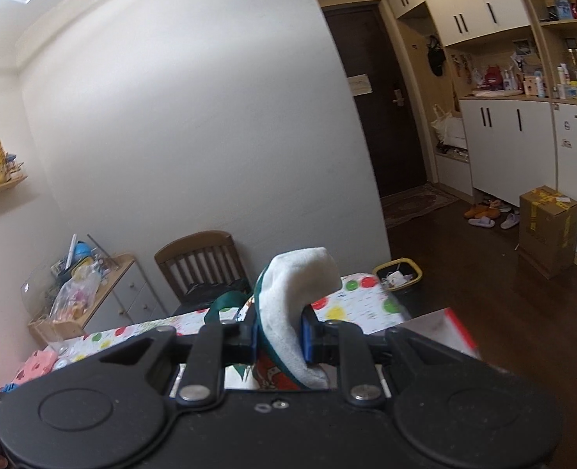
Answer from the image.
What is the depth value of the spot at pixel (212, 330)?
about 0.090 m

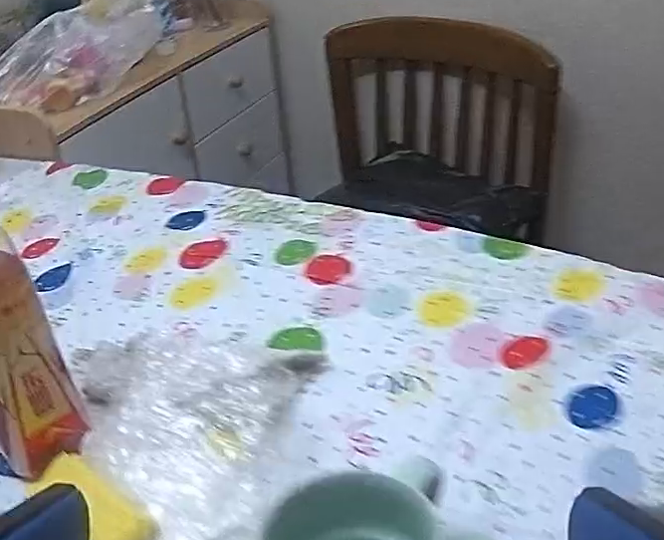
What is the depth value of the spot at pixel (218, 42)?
about 1.251 m

